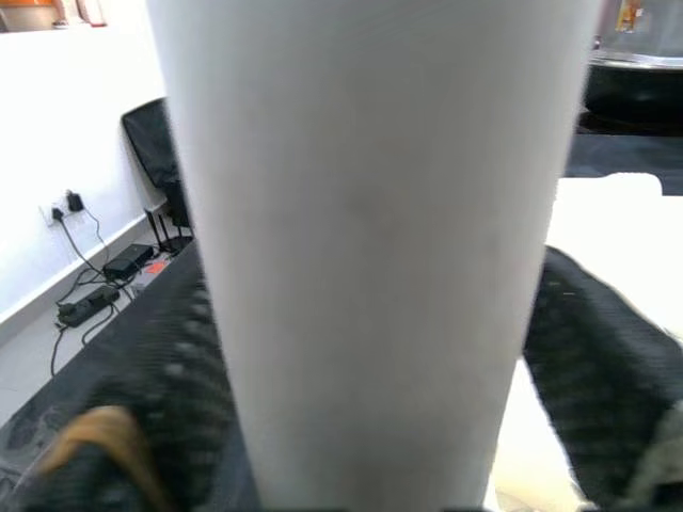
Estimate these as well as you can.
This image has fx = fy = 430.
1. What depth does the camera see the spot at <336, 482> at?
6.1 centimetres
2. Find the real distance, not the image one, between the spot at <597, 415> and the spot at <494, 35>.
5.3 centimetres
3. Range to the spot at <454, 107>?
4.3 centimetres
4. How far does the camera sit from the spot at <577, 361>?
6.5 centimetres
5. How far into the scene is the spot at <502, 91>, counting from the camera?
4.8 centimetres
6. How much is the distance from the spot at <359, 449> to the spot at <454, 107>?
4.4 centimetres
